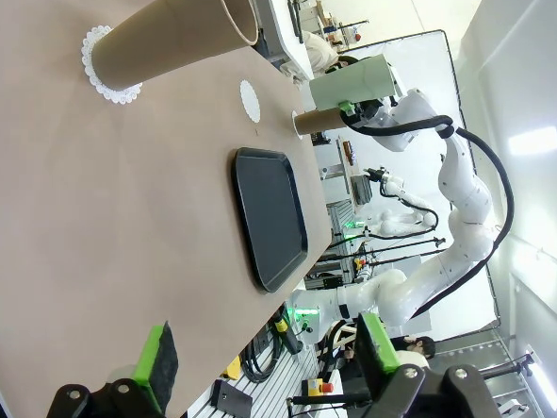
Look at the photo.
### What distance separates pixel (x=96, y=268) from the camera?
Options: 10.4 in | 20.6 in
10.4 in

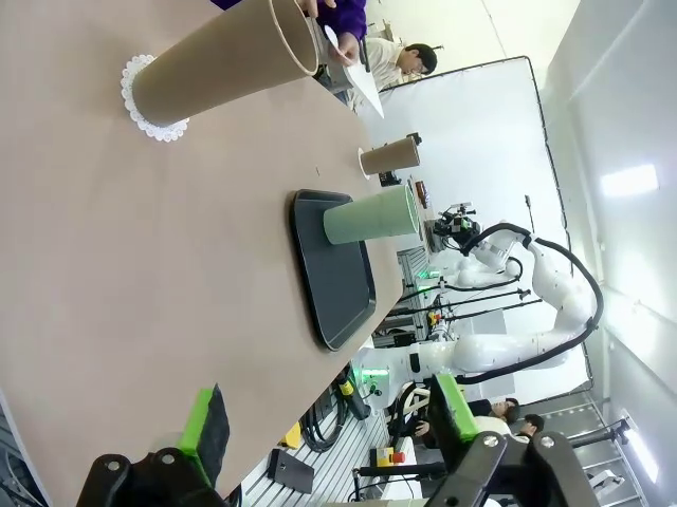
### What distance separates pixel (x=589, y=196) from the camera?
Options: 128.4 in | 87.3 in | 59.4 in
128.4 in

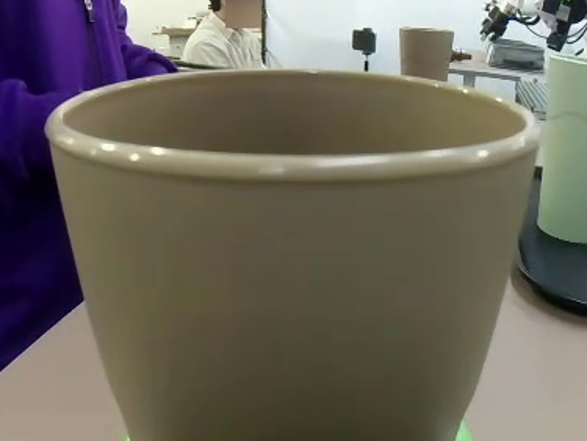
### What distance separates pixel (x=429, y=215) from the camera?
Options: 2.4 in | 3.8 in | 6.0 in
2.4 in

